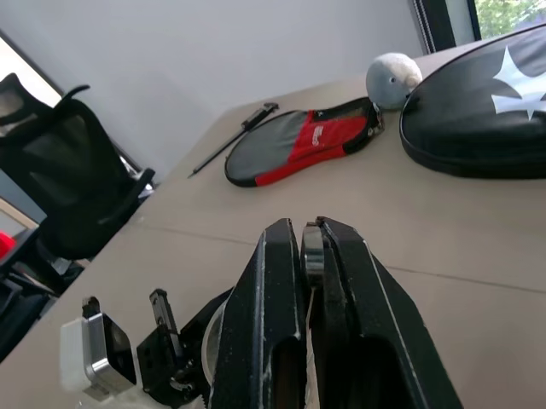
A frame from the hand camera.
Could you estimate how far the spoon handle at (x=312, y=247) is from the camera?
73 mm.
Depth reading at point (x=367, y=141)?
427 mm.
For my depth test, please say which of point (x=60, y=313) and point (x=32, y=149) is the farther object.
Point (x=32, y=149).
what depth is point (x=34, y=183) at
1070 mm.
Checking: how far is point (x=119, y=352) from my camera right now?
199 mm.
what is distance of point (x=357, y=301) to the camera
61 mm.
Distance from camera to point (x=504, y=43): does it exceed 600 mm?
No.
